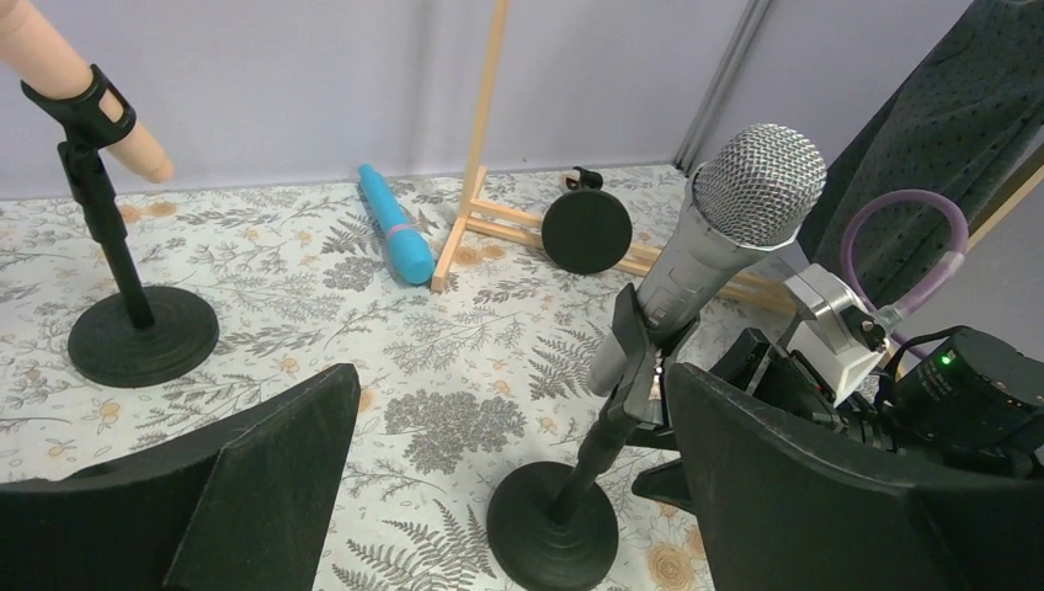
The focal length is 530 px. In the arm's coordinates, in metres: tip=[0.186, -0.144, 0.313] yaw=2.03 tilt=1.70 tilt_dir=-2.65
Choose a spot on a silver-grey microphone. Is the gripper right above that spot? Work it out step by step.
Silver-grey microphone: at (751, 191)
Spot straight below the gripper: below the image
Error right in the image ≈ 0.081 m
Error up in the image ≈ 0.076 m
Image right, in the arm's axes = (cos(yaw), sin(yaw)) = (cos(2.03), sin(2.03)) = (-0.443, 0.896)
Image up, in the arm's axes = (-sin(yaw), cos(yaw)) = (-0.896, -0.443)
Move = error right · image right + error up · image up = 0.081 · (-0.443, 0.896) + 0.076 · (-0.896, -0.443) = (-0.104, 0.039) m
Goal = tip + move = (0.186, -0.144) + (-0.104, 0.039) = (0.082, -0.105) m
Length of the move = √((-0.104)² + 0.039²) = 0.111 m
Lined up (within 0.02 m)? 0.111 ≥ 0.02, so no
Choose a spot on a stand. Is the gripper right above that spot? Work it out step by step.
Stand: at (143, 337)
Spot straight below the gripper: below the image
Error right in the image ≈ -0.272 m
Error up in the image ≈ 0.216 m
Image right, in the arm's axes = (cos(yaw), sin(yaw)) = (cos(2.03), sin(2.03)) = (-0.443, 0.896)
Image up, in the arm's axes = (-sin(yaw), cos(yaw)) = (-0.896, -0.443)
Move = error right · image right + error up · image up = -0.272 · (-0.443, 0.896) + 0.216 · (-0.896, -0.443) = (-0.073, -0.339) m
Goal = tip + move = (0.186, -0.144) + (-0.073, -0.339) = (0.113, -0.483) m
Length of the move = √((-0.073)² + (-0.339)²) = 0.347 m
Lined up (within 0.02 m)? 0.347 ≥ 0.02, so no
